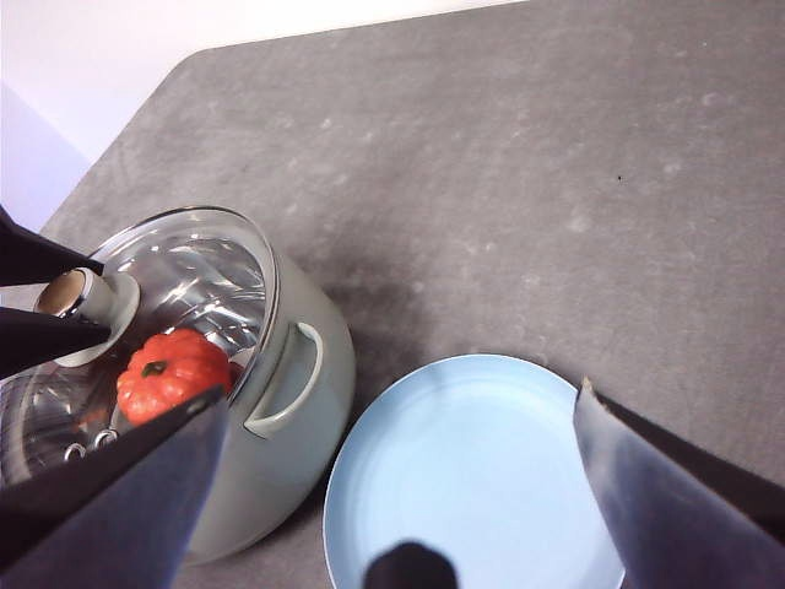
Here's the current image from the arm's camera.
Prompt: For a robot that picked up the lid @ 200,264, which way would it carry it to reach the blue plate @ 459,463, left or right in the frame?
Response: right

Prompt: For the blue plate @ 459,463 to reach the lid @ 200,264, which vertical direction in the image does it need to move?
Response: up

